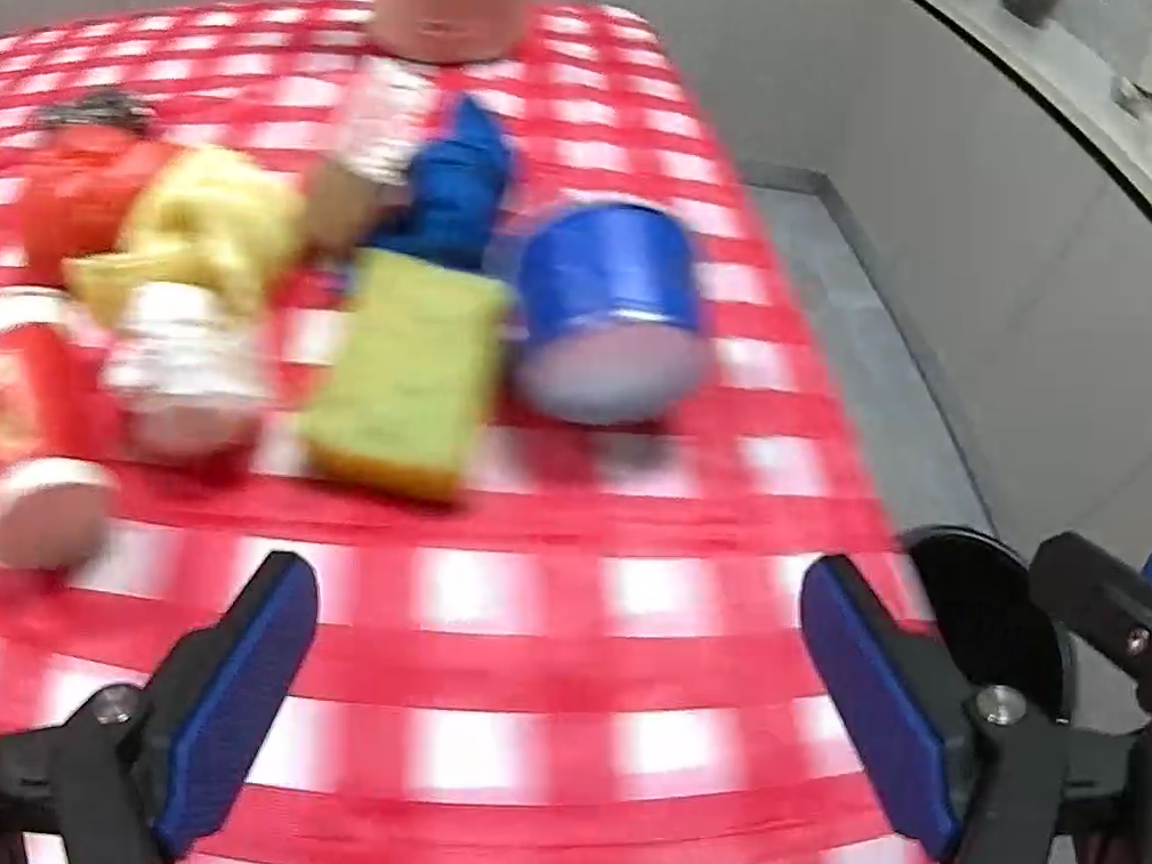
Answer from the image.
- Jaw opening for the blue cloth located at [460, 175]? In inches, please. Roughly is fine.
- 2 inches
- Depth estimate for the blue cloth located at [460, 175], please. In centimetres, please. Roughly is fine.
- 31 centimetres or so.
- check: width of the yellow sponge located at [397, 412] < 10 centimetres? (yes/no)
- Yes.
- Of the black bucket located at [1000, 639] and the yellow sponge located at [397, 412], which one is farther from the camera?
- The black bucket.
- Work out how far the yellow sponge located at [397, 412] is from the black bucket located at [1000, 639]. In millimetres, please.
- They're about 585 millimetres apart.
